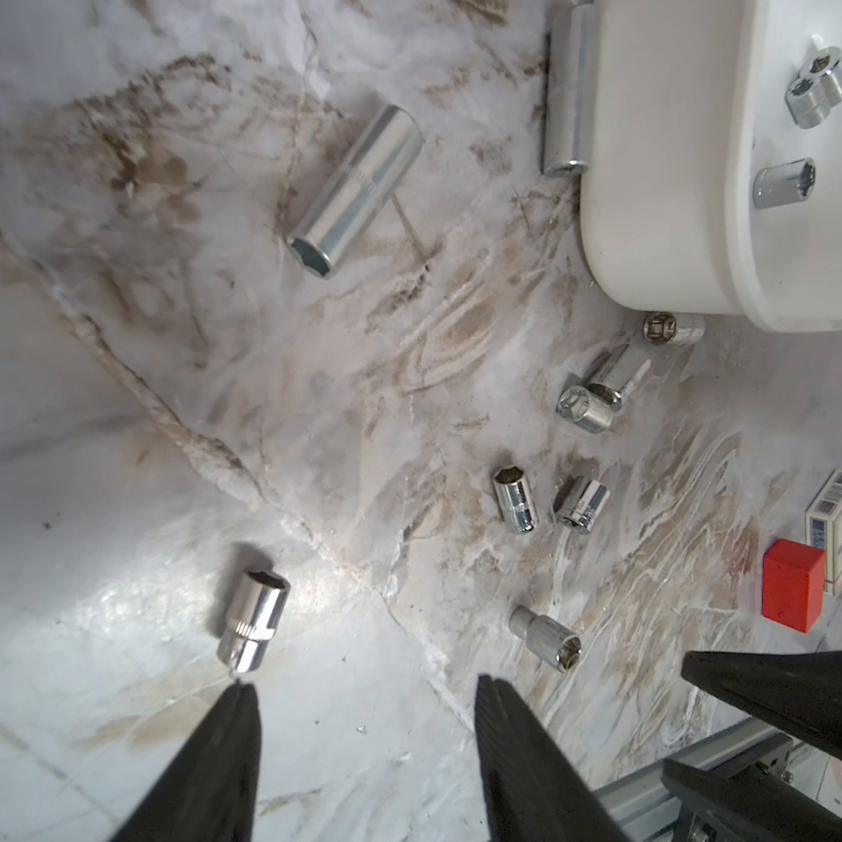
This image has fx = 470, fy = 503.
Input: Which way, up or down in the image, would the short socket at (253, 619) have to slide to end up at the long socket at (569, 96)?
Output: up
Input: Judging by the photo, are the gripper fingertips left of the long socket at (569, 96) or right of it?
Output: left
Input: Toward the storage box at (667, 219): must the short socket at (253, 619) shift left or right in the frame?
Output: right
